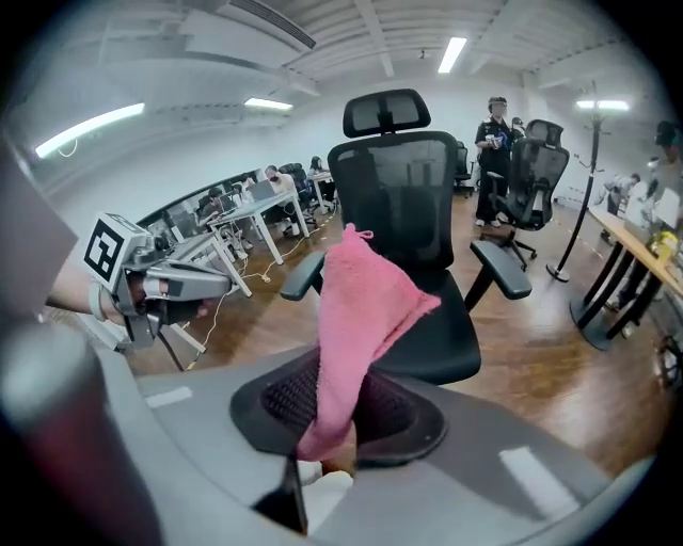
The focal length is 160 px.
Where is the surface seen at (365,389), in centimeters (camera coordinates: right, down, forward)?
(1.3, 6.8, 8.0)

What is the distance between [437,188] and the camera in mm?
491

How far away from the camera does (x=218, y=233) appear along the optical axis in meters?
2.120

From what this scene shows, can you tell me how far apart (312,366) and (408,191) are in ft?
2.039

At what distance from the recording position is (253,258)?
2.277 metres

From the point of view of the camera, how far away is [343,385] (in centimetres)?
7.7

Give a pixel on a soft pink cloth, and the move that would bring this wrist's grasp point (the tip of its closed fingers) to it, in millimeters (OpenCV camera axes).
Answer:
(356,319), offset (14, -28, -25)

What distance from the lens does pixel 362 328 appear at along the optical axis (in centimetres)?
7.9

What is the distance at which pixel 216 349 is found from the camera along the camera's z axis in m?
1.096

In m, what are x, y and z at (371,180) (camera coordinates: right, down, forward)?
(0.110, -0.342, 0.558)

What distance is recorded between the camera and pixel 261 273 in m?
1.880

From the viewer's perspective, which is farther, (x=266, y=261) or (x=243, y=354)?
(x=266, y=261)

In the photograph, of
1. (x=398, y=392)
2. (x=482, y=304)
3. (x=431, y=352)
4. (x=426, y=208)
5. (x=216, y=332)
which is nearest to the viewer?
(x=398, y=392)

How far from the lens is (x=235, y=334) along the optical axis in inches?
47.04

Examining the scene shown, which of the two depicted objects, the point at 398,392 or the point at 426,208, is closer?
the point at 398,392

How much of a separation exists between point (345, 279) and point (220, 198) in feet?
8.190

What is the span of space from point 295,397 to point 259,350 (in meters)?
1.260

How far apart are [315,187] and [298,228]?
40.00 inches
